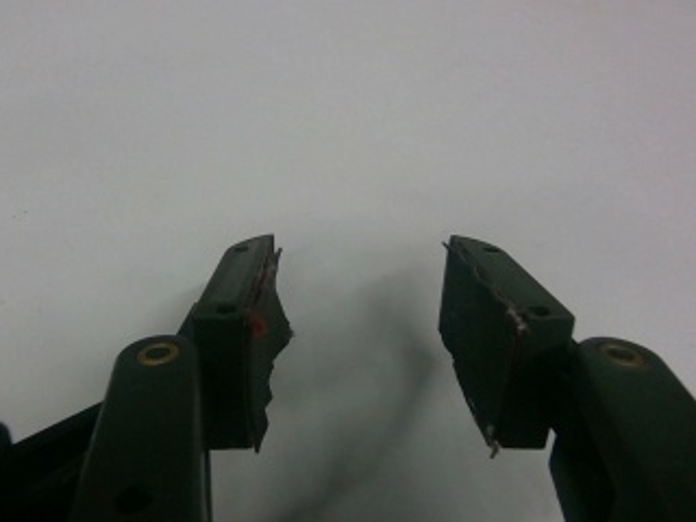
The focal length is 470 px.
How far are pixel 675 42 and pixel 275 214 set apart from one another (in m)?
0.172

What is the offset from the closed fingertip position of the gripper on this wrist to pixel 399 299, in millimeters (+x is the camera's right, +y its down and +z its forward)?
(11, 2, 7)

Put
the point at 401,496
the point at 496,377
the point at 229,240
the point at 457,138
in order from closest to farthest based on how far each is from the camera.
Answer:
1. the point at 496,377
2. the point at 401,496
3. the point at 229,240
4. the point at 457,138

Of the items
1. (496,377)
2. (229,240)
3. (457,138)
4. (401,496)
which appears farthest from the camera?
(457,138)

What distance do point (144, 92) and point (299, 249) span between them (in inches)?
3.35

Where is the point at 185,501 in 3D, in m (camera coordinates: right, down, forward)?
(-0.016, 0.023, 0.044)

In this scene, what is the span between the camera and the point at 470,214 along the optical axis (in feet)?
0.450

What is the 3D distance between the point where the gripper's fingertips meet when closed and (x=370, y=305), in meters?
0.007

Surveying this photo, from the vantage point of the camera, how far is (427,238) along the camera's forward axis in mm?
132

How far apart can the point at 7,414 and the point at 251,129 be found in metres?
0.102

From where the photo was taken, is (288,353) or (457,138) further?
(457,138)

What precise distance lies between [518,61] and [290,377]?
144 millimetres

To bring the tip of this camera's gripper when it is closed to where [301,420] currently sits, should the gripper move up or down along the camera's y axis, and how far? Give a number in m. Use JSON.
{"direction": "down", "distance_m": 0.027}

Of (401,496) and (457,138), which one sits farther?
(457,138)

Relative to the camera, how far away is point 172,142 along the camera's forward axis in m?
0.146

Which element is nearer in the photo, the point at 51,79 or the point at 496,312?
the point at 496,312

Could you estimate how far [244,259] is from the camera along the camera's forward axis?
0.088 m

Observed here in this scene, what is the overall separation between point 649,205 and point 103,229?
0.157 m

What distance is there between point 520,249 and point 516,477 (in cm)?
5.9

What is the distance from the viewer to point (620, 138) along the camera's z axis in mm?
158

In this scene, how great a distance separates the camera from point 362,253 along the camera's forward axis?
128 mm

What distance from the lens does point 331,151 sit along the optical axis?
14.8 cm

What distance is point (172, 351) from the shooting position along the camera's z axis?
6.6 centimetres

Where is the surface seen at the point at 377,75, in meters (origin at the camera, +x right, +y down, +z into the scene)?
(0.010, -0.067, 0.170)

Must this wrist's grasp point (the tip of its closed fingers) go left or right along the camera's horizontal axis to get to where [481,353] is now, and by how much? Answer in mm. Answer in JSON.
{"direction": "right", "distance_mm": 20}

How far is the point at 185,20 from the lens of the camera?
183 mm

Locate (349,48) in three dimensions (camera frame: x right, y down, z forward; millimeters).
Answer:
(0, -79, 177)
